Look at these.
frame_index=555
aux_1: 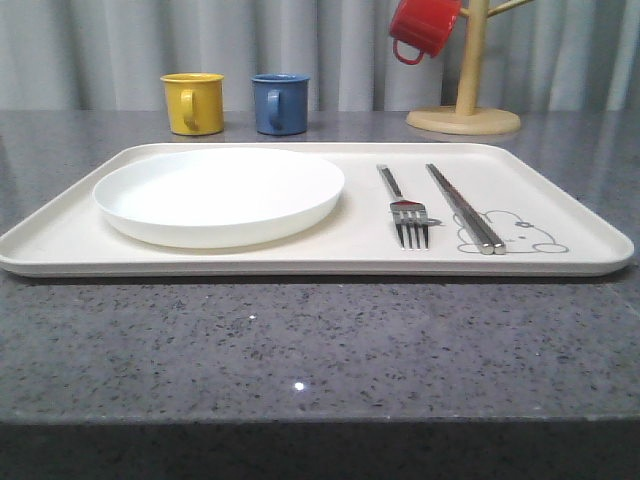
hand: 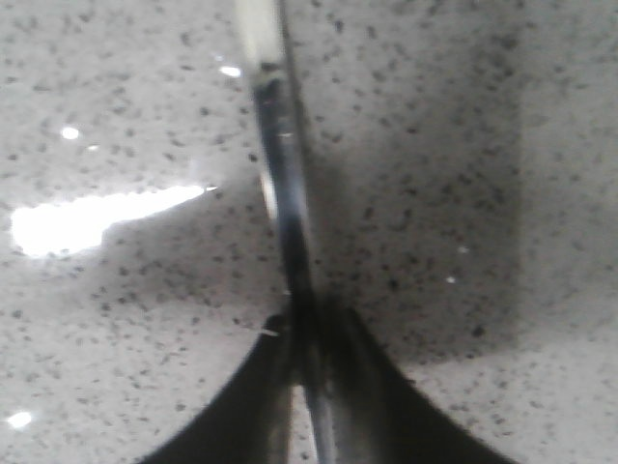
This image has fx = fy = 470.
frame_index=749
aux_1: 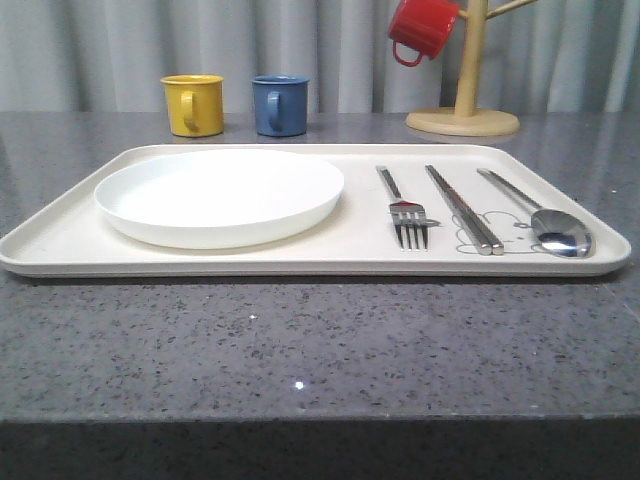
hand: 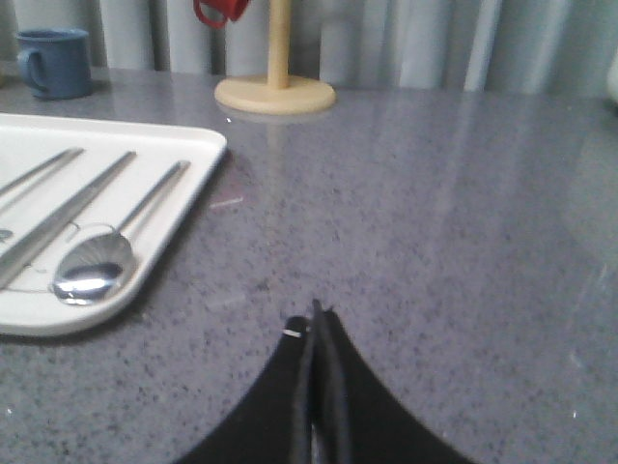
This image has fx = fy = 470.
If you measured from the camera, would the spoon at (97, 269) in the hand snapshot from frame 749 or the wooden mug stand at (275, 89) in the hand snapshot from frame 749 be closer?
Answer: the spoon
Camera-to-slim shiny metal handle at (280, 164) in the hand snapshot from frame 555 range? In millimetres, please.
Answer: 110 millimetres
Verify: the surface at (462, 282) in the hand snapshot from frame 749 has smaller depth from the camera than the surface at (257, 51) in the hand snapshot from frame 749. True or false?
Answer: true
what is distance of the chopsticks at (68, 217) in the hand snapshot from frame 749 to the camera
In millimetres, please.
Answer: 306 millimetres
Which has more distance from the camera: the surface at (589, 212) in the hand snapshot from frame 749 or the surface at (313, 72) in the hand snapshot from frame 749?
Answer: the surface at (313, 72) in the hand snapshot from frame 749
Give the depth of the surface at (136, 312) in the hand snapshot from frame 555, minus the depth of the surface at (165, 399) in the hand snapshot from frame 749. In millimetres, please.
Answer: -70 millimetres
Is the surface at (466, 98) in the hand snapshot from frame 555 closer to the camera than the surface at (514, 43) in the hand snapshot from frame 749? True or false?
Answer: true
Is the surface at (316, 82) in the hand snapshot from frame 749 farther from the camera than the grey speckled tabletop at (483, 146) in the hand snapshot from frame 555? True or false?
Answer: true
